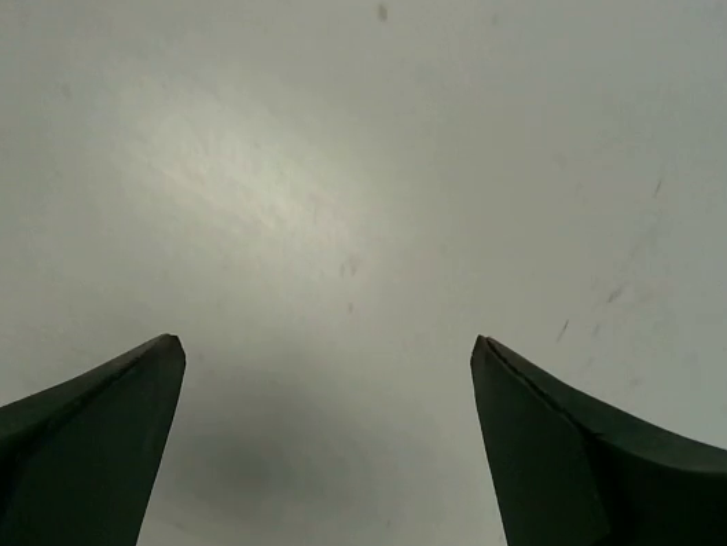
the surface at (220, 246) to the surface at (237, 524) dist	15.8 centimeters
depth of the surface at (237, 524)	30.0 centimeters
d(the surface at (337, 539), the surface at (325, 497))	2.7 centimeters
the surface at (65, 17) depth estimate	27.9 centimeters
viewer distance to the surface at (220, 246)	29.7 centimeters
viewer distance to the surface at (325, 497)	31.1 centimeters
